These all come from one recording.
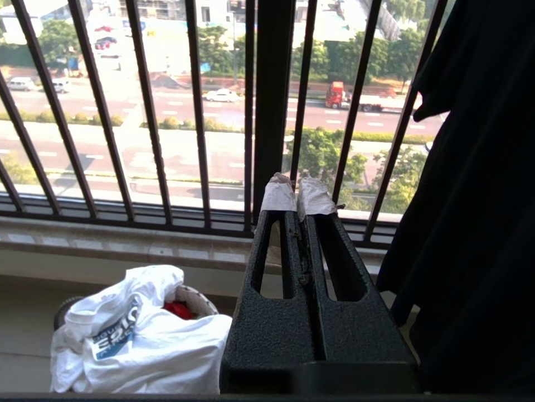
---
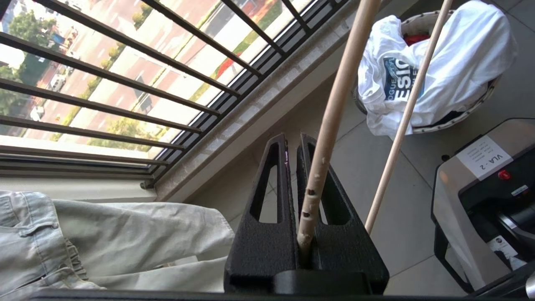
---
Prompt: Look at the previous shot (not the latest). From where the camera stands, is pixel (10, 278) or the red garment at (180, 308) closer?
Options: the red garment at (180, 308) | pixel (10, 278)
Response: the red garment at (180, 308)

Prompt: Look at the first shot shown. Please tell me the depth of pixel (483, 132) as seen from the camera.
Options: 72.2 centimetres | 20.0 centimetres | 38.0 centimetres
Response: 38.0 centimetres

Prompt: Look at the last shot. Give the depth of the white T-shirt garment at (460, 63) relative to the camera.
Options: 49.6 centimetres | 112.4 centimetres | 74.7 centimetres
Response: 74.7 centimetres

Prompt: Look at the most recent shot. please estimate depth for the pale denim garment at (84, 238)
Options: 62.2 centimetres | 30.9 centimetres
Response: 62.2 centimetres

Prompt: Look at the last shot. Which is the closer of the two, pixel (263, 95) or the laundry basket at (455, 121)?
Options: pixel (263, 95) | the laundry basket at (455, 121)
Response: the laundry basket at (455, 121)

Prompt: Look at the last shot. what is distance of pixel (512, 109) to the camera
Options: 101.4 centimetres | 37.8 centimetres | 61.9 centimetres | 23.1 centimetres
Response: 101.4 centimetres

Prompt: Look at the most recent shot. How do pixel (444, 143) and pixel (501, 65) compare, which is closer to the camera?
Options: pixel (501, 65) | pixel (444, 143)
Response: pixel (501, 65)

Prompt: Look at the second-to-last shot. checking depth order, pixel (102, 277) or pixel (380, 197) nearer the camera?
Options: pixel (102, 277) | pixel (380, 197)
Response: pixel (380, 197)

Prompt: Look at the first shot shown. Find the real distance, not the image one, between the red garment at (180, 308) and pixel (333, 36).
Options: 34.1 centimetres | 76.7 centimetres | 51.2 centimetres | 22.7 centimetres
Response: 76.7 centimetres

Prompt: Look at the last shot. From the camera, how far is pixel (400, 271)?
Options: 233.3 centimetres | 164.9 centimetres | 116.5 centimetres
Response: 116.5 centimetres

